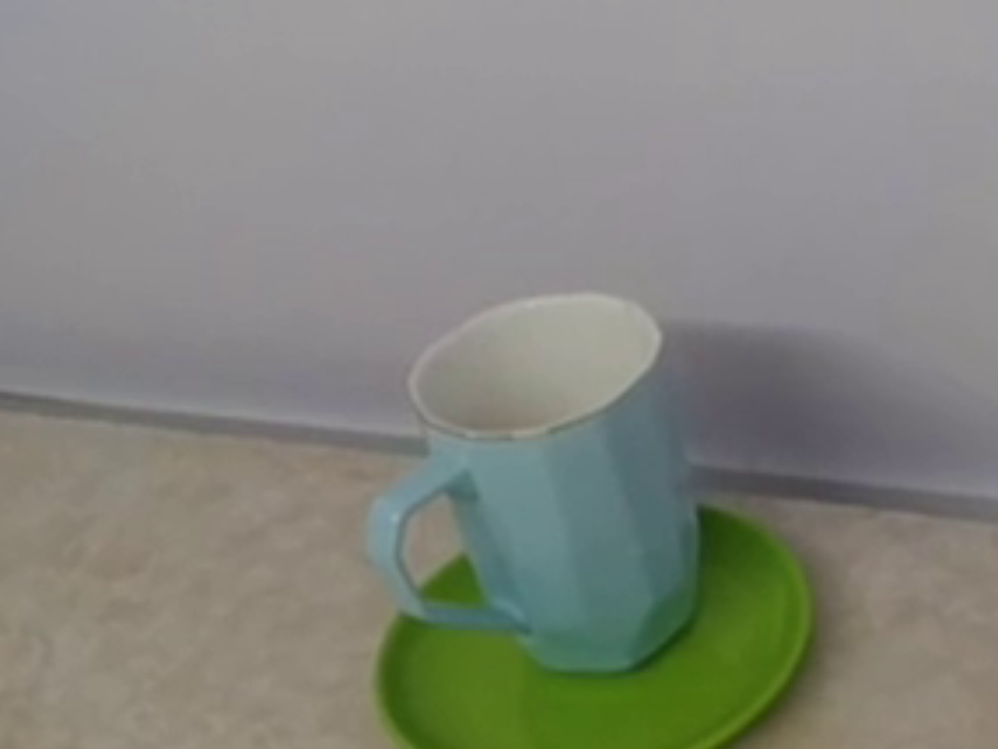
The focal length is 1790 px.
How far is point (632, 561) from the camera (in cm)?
56.9
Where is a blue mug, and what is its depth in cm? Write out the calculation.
Pixel: (600, 565)
Edge pixels: (535, 299), (535, 659)
Size in the image = 659 - 299 = 360 px
Real size: about 12.0 cm
Depth = focal length * real size / size in the image = 1790 * 12.0 / 360 = 59.7 cm
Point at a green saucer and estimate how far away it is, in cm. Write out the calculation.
Pixel: (488, 722)
Edge pixels: (399, 743), (811, 597)
Size in the image = sqrt((811 - 399)^2 + (743 - 597)^2) = 437 px
Real size: about 14.5 cm
Depth = focal length * real size / size in the image = 1790 * 14.5 / 437 = 59.4 cm
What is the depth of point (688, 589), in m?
0.60
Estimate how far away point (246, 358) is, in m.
0.81
